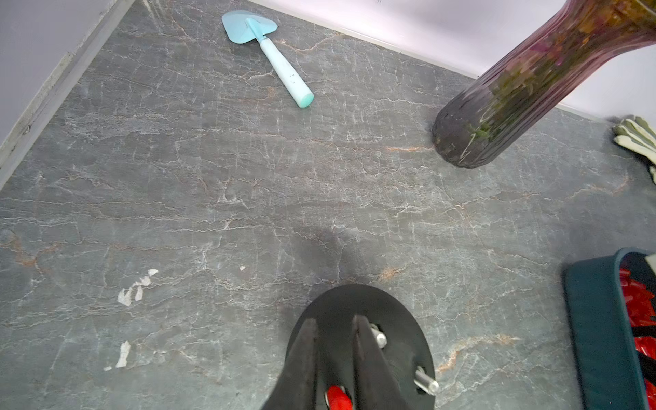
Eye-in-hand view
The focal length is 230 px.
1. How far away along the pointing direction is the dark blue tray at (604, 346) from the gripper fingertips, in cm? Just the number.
10.4
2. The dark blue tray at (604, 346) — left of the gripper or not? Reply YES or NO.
NO.
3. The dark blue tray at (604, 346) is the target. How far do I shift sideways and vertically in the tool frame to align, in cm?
right: 31.8, down: 17.3
